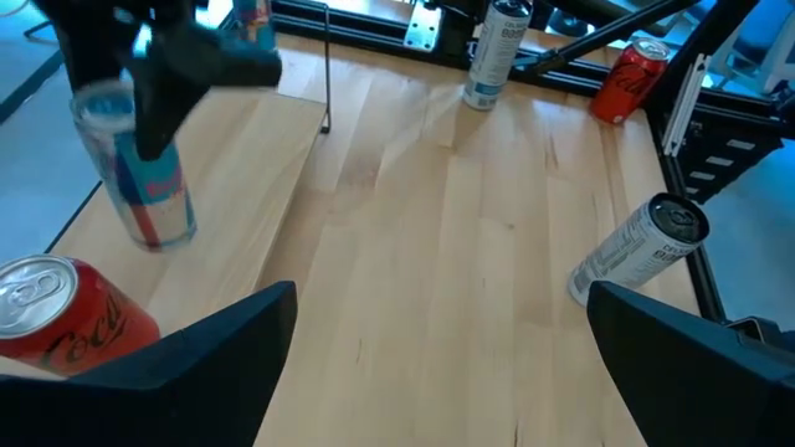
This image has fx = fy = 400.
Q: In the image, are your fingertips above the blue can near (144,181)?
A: no
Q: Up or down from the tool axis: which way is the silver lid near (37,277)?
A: down
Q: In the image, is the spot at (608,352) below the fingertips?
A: yes
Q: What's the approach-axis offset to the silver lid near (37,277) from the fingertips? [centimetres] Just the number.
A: 11.8
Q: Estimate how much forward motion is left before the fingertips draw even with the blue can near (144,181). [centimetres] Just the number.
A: 17.0
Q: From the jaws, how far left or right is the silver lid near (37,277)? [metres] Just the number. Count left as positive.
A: +0.230
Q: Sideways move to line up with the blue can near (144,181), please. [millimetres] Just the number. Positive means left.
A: +186
